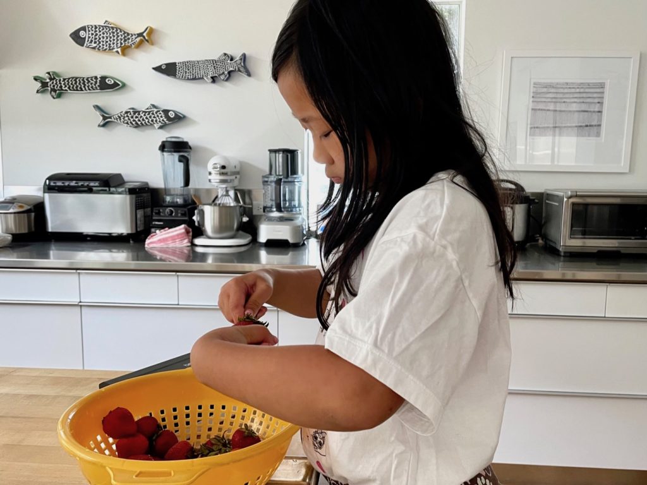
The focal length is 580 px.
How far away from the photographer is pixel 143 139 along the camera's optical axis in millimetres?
2713

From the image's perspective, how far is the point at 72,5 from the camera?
2.67 meters

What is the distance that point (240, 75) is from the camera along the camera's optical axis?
263 centimetres

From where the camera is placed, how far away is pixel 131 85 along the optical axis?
2.69 meters

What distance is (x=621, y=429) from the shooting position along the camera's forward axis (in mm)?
2039

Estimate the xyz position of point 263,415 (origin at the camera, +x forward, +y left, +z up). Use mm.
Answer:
(828, 86, -248)

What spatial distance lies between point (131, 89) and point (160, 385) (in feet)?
7.19

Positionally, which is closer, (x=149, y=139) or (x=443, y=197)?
(x=443, y=197)

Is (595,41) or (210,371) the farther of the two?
(595,41)

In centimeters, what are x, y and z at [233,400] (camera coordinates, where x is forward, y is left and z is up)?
(83, 13, -23)

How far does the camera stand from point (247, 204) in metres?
2.71

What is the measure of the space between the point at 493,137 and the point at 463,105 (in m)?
1.85

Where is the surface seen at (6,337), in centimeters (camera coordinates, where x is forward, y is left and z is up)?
(224, 123, -37)

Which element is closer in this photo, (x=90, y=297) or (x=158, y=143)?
(x=90, y=297)

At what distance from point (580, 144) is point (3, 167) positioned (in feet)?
8.75

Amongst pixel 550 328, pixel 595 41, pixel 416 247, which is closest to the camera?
pixel 416 247

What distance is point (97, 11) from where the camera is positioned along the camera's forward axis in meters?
2.66

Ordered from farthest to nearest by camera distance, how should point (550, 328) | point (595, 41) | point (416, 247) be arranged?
point (595, 41) > point (550, 328) > point (416, 247)

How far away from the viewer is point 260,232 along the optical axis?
243 cm

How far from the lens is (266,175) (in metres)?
2.57

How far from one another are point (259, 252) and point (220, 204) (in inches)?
13.7

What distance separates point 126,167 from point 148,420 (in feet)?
7.27

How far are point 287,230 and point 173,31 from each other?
1.08 m
